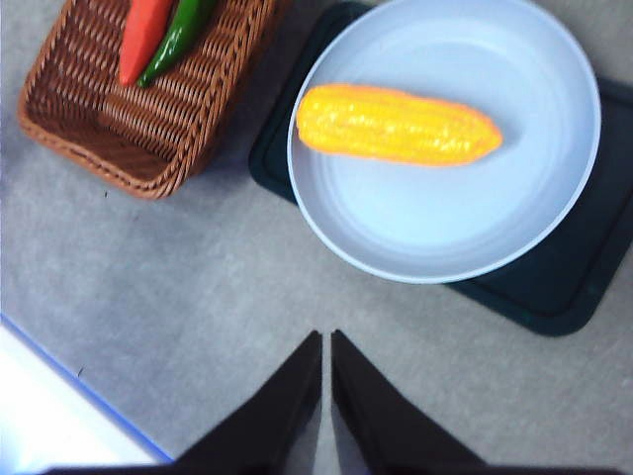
is the camera less than 760 mm away from the plate at x=434, y=228
[1] Yes
[2] No
Answer: 1
How far off is the spot at pixel x=176, y=322 from whoever took this picture?
[1] 788 mm
[2] 1705 mm
[3] 364 mm
[4] 3690 mm
Answer: 3
For this image, determine the depth of the spot at pixel x=126, y=316.
[1] 382 mm
[2] 224 mm
[3] 132 mm
[4] 77 mm
Answer: 1
